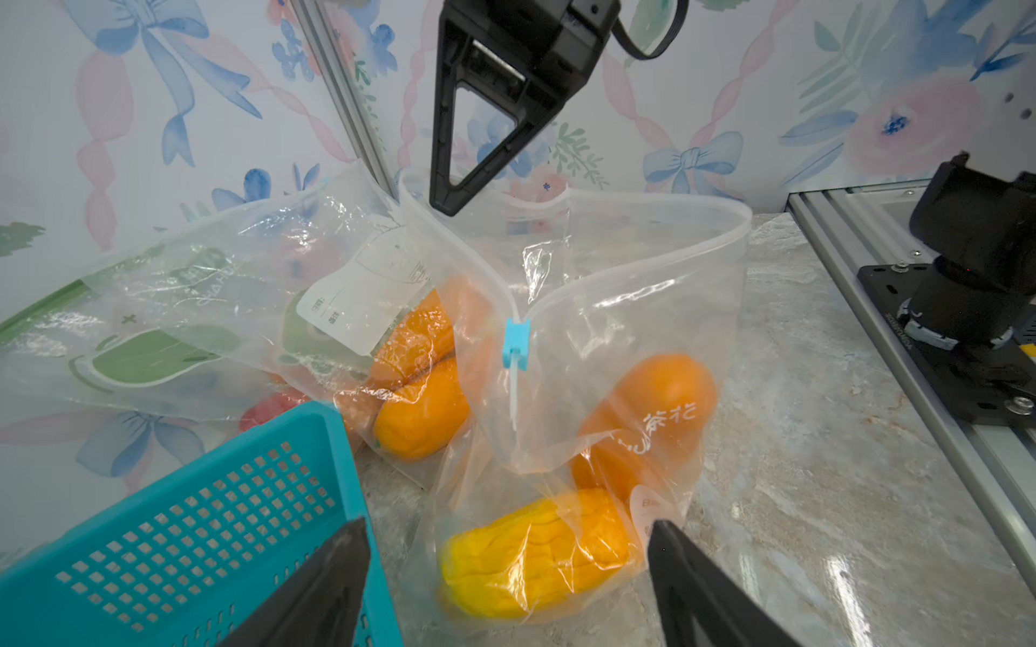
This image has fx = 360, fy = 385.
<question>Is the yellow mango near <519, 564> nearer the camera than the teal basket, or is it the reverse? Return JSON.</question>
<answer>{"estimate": "yellow mango"}</answer>
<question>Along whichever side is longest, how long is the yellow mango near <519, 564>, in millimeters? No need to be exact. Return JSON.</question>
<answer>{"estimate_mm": 118}</answer>
